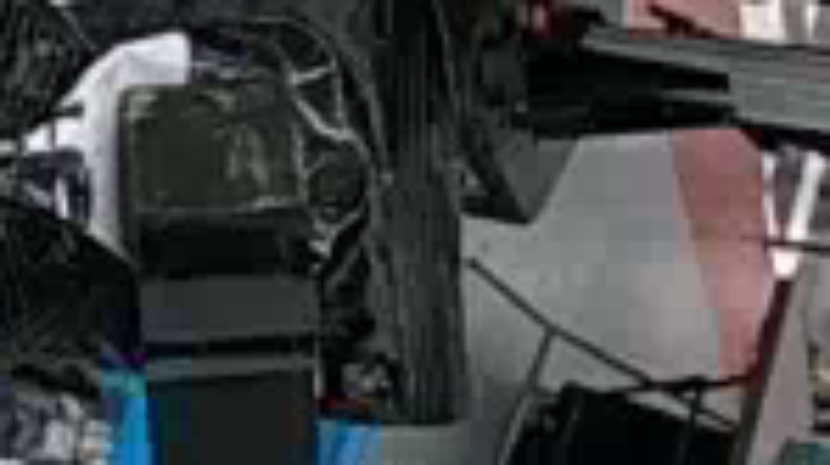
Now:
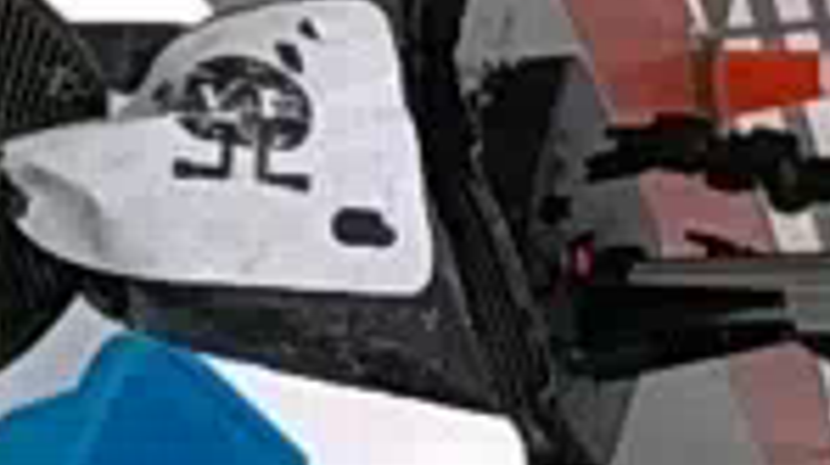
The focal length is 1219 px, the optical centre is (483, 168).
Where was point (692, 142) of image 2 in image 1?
out of view
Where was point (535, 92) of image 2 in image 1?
out of view
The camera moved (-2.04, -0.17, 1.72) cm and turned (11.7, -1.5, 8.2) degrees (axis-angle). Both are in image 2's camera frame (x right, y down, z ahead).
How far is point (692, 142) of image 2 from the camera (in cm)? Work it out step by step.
In image 1: out of view, so can't triangulate
Depth by eye: about 195.0 cm
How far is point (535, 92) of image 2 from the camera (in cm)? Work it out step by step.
In image 1: out of view, so can't triangulate
Depth by eye: about 207.6 cm
